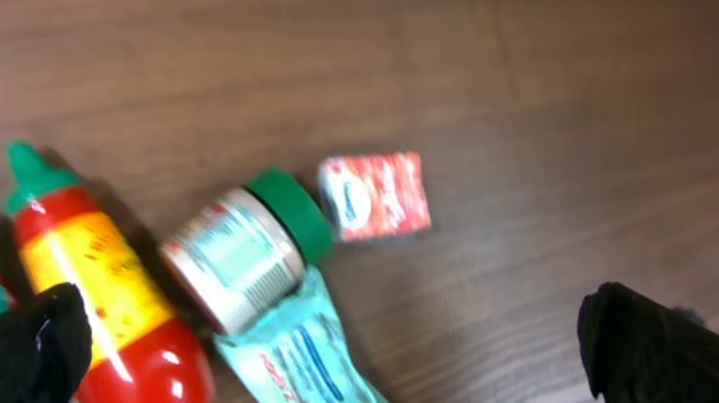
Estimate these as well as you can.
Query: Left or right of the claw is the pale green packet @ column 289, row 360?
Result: left
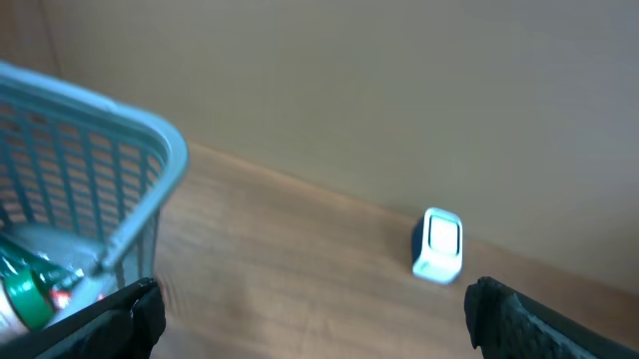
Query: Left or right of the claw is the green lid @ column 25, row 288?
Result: left
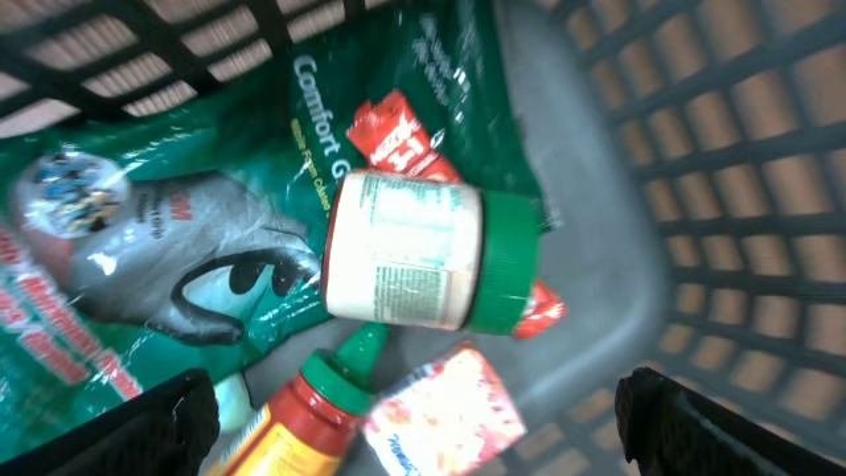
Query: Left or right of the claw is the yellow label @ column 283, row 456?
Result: left
